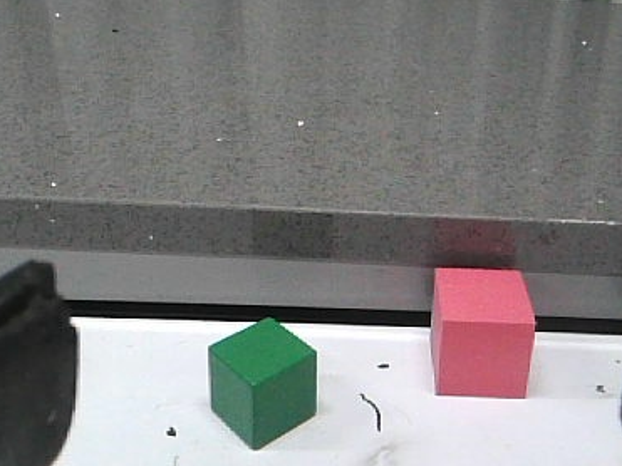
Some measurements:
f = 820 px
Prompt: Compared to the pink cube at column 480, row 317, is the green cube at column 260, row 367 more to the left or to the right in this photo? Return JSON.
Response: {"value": "left"}

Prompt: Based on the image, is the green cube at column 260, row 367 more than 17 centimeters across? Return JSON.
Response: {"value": false}

